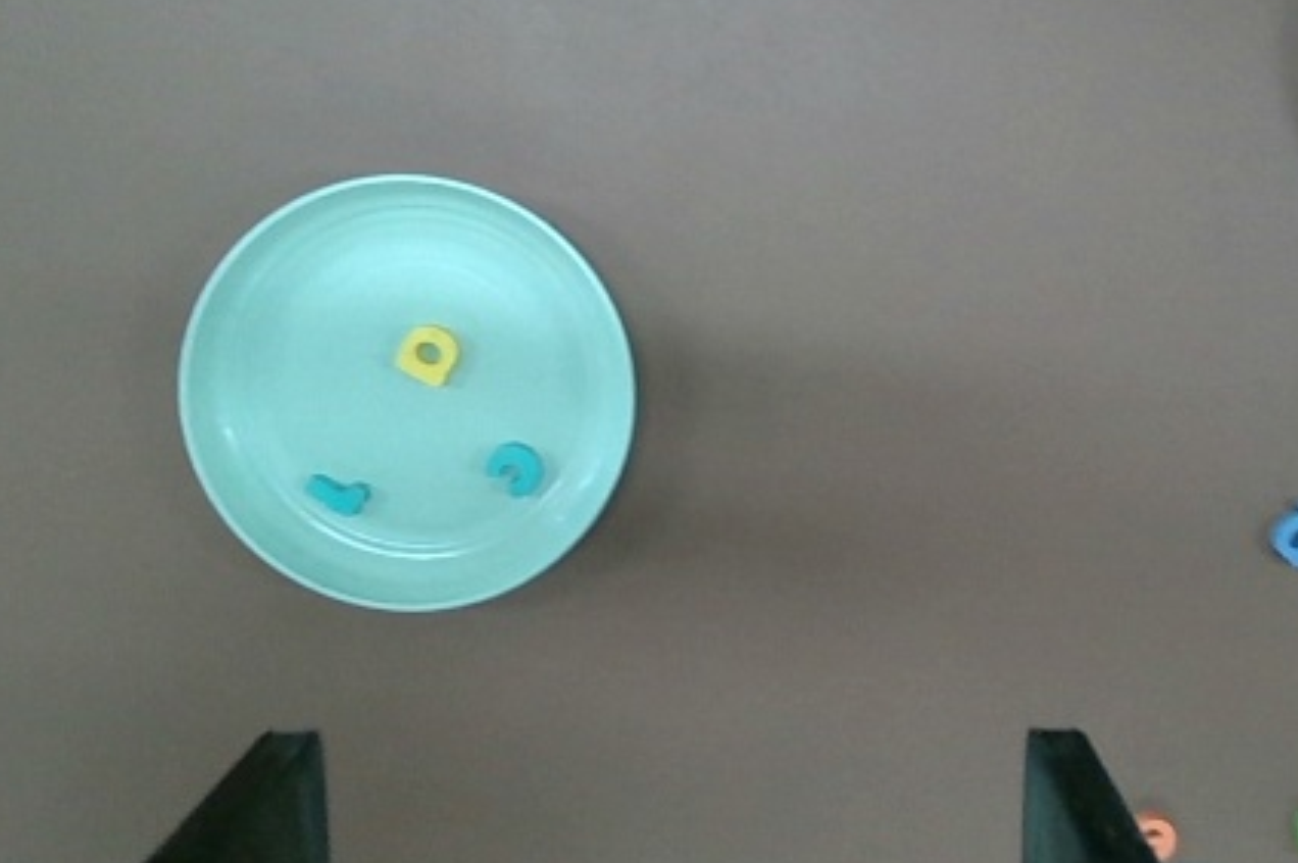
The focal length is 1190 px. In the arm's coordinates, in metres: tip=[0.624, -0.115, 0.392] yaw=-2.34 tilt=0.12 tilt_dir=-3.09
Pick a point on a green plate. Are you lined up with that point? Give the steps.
Green plate: at (371, 475)
Spot straight below the gripper: (657, 300)
Offset right in the picture ≈ -0.135 m
Offset up in the picture ≈ -0.075 m
Picture right, in the arm's axes = (cos(yaw), sin(yaw)) = (cos(-2.34), sin(-2.34)) = (-0.696, -0.718)
Picture up, in the arm's axes = (-sin(yaw), cos(yaw)) = (0.718, -0.696)
Move = offset right × picture right + offset up × picture up = -0.135 × (-0.696, -0.718) + (-0.075) × (0.718, -0.696) = (0.040, 0.149) m
New position = tip + move = (0.624, -0.115) + (0.040, 0.149) = (0.664, 0.034) m
Distance to move = √(0.040² + 0.149²) = 0.154 m
Lined up (within 0.02 m)? 0.154 ≥ 0.02, so no
